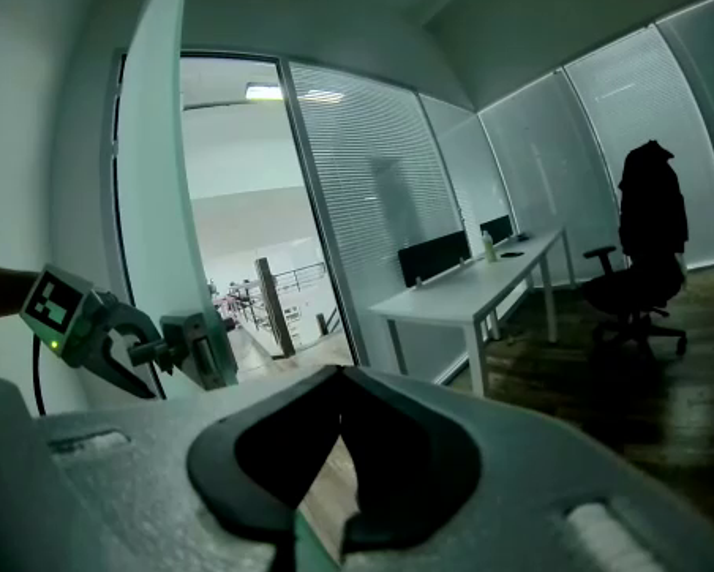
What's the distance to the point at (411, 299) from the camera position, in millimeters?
Around 1215 millimeters
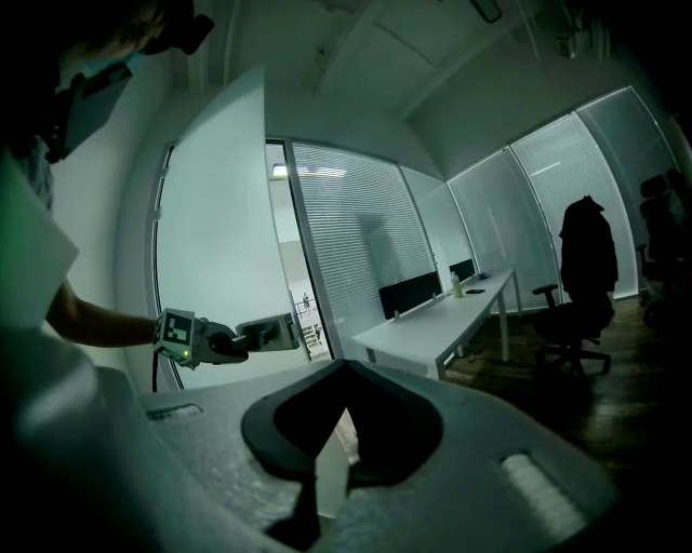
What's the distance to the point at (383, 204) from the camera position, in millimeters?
Around 1370 millimeters
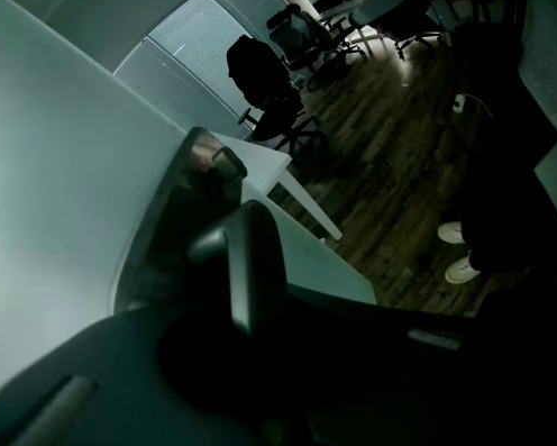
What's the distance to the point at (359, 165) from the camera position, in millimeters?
Around 1163 millimeters
